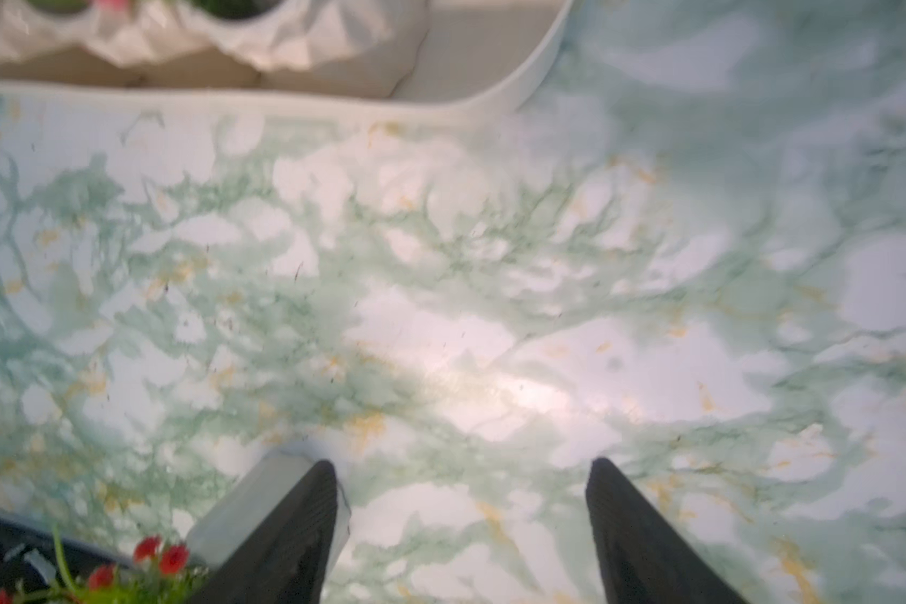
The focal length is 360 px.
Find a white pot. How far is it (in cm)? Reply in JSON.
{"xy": [337, 38], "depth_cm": 13.9}
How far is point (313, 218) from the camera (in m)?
0.23
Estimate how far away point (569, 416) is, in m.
0.22
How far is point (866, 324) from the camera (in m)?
0.18
